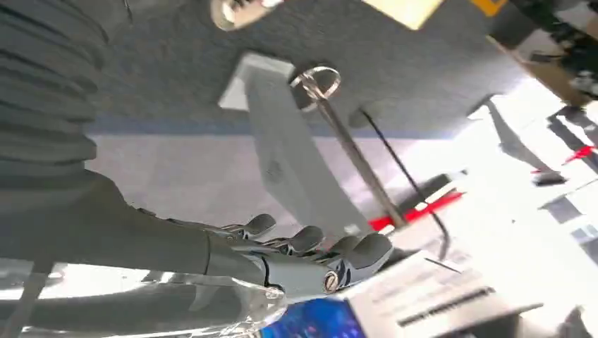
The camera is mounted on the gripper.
From the viewpoint of this photo, pixel [571, 46] is 148 cm away.
Pixel [103, 91] appears at a camera distance of 117 cm.
The vector from pixel [103, 91] to pixel [571, 52] has a length of 212 cm.
